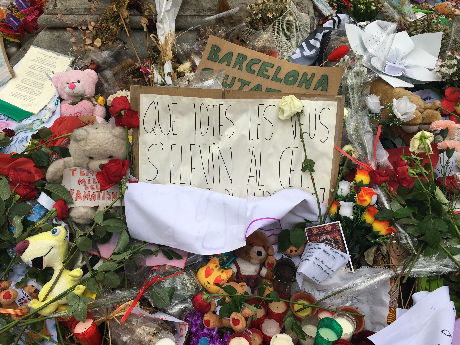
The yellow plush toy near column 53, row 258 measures 17.9 centimetres across.
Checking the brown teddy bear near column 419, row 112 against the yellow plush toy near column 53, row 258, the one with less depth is the yellow plush toy.
